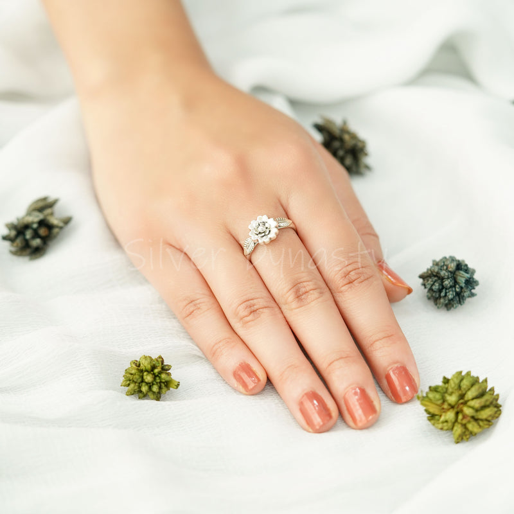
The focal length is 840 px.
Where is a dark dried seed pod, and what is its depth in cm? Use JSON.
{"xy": [449, 282], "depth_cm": 32.2}
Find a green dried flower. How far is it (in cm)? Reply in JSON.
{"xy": [461, 405], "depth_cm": 27.6}
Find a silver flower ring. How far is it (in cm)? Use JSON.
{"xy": [264, 231], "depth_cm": 32.2}
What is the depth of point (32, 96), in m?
0.434
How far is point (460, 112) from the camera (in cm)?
39.3
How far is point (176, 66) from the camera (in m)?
0.381
